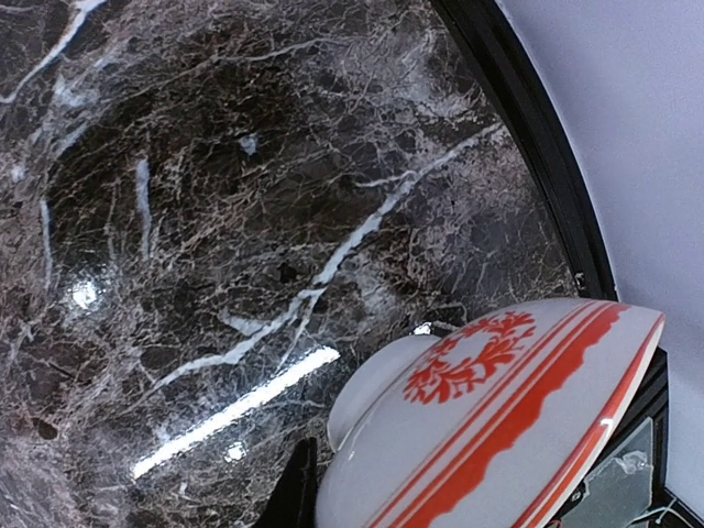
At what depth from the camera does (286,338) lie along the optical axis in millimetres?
164

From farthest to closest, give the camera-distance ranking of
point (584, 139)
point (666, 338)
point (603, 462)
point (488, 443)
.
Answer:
point (603, 462), point (666, 338), point (584, 139), point (488, 443)

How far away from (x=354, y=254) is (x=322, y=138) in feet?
0.165

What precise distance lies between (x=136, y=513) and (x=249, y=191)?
0.208 meters

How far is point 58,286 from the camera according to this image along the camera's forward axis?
139mm

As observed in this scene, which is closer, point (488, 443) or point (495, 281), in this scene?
point (488, 443)

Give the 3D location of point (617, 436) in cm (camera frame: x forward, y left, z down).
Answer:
(23.6, -23.3, 14.4)

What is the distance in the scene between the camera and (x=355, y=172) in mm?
151

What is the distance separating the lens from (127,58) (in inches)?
4.81

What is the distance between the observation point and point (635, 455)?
24.8cm

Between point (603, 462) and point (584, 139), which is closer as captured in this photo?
point (584, 139)

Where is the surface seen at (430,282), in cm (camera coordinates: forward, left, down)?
(16.9, -4.1, 0.8)

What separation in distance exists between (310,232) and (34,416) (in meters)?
0.187

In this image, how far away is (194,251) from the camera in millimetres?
148

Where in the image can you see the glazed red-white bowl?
(495, 429)

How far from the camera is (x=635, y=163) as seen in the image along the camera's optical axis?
0.167 metres

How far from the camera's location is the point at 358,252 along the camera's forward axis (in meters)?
0.160

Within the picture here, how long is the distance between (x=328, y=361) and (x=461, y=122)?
124mm
